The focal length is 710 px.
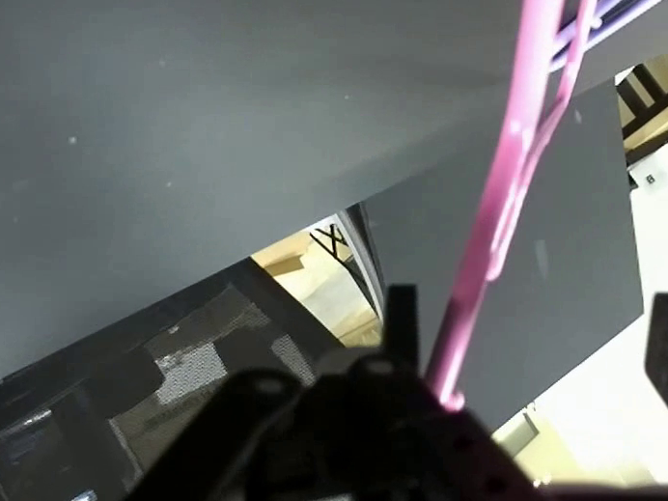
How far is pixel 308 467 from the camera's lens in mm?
117

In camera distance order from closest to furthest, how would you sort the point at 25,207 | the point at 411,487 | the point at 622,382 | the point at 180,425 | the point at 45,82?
the point at 411,487
the point at 45,82
the point at 25,207
the point at 180,425
the point at 622,382

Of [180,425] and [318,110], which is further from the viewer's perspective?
[180,425]

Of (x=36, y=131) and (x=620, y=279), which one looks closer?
(x=36, y=131)

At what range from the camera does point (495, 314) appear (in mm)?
833

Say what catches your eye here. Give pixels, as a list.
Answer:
- pink hanger (531, 55)

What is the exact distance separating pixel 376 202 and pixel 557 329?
0.34 m

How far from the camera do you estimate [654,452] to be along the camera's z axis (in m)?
2.37

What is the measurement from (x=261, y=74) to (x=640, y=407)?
2476mm

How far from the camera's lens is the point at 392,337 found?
13.8 cm

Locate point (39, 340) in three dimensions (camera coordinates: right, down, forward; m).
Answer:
(-0.134, 0.041, 0.341)

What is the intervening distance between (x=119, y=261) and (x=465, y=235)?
1.795ft

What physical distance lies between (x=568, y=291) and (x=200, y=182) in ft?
2.39

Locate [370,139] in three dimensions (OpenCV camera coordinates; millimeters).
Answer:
(18, -53, 337)

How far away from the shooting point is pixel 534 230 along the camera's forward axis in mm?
854

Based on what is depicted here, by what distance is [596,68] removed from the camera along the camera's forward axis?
0.46 metres

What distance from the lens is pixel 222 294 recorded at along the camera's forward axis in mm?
770

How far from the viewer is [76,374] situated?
2.649 ft
